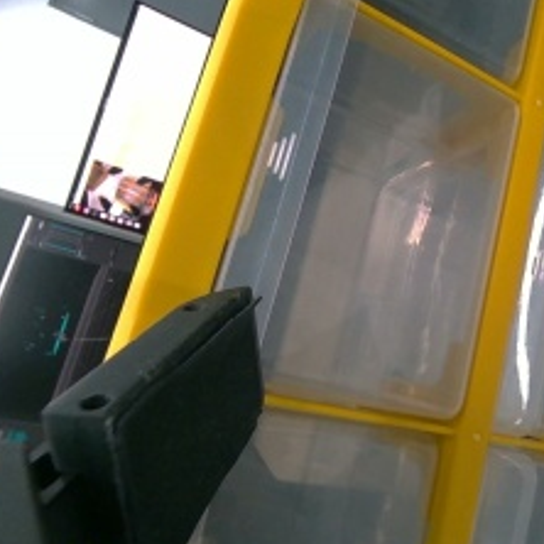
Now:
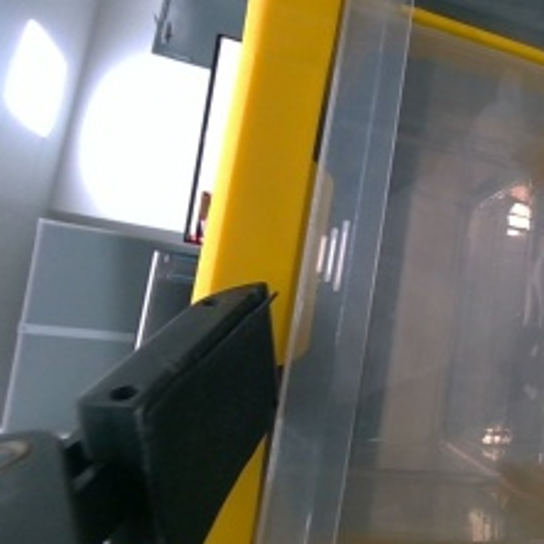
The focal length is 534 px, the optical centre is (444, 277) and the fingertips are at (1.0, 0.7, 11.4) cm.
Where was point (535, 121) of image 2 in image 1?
[440, 109]
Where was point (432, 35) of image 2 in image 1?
[369, 23]
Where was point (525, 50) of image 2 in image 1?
[438, 49]
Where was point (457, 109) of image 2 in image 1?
[380, 88]
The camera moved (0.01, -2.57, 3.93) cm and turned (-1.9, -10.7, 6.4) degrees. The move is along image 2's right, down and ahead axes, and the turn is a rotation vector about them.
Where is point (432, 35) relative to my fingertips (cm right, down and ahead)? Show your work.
Match in image 1: (369, 23)
Lens distortion: small
Without the rotation = (369, 23) rotated by (1.9, 10.7, -6.4) degrees = (440, 9)
Shift in y = 9 - 35 = -26 px
Pixels from centre = 9 - 277 = -268 px
Depth = (focal length * move down - pixels from centre * move ahead) / shift = (534 * (-2.57) - (-268) * 3.93) / (-26) = (-1372.38 - (-1053.24)) / (-26) = -319.14 / (-26) = 12.3 cm
Right of the camera = (x - centre x) * depth / focal length = (432 - 444) * 12.3 / 534 = -0.3 cm
Down from the camera = (y - centre y) * depth / focal length = (35 - 277) * 12.3 / 534 = -5.6 cm
Offset = (right, down, depth) - fingertips = (-0.3, -5.6, 12.3) - (1.0, 0.7, 11.4) = (-1.3, -6.3, 0.9) cm
Would closing now pinch that exact spot? no
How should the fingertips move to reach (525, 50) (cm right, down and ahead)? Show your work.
Match in image 1: (438, 49)
Lens distortion: small
Without the rotation = (438, 49) rotated by (1.9, 10.7, -6.4) degrees = (512, 22)
Shift in y = 22 - 50 = -28 px
Pixels from centre = 22 - 277 = -255 px
Depth = (focal length * move down - pixels from centre * move ahead) / shift = (534 * (-2.57) - (-255) * 3.93) / (-28) = (-1372.38 - (-1002.15)) / (-28) = -370.23 / (-28) = 13.2 cm
Right of the camera = (x - centre x) * depth / focal length = (525 - 444) * 13.2 / 534 = 2.0 cm
Down from the camera = (y - centre y) * depth / focal length = (50 - 277) * 13.2 / 534 = -5.6 cm
Offset = (right, down, depth) - fingertips = (2.0, -5.6, 13.2) - (1.0, 0.7, 11.4) = (1.0, -6.3, 1.8) cm
Would closing now pinch that exact spot? no
